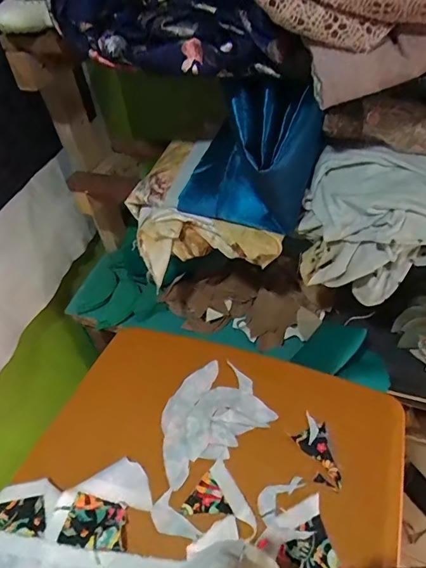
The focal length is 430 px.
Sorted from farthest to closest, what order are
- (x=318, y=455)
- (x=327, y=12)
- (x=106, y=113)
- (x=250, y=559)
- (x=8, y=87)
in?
(x=106, y=113) > (x=8, y=87) > (x=318, y=455) > (x=327, y=12) > (x=250, y=559)

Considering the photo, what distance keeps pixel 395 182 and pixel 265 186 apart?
166 millimetres

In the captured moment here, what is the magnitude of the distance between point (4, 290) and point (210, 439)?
47.5cm

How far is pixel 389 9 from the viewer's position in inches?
15.92

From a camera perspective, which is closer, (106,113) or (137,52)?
(137,52)

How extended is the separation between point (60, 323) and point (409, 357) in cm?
76.5

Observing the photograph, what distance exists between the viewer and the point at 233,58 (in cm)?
50.0

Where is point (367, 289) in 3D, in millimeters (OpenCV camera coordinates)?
(221, 8, 610)

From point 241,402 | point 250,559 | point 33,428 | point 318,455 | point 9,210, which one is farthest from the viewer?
point 33,428

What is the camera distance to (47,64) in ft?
2.24

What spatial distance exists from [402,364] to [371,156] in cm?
36.9

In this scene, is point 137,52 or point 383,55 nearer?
point 383,55

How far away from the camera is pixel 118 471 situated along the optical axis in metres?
0.55

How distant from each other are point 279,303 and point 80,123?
512mm

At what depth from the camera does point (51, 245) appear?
2.928 ft

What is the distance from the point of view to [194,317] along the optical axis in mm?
837

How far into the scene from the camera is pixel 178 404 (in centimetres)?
63.1

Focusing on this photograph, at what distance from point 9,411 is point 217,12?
82.9cm

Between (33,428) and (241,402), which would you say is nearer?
(241,402)

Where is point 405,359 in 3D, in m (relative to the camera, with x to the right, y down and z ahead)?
(0.333, 0.131, 0.735)

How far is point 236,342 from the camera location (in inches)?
32.15

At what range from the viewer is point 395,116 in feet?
1.79

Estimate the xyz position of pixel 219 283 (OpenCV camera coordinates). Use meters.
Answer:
(0.014, -0.001, 0.872)
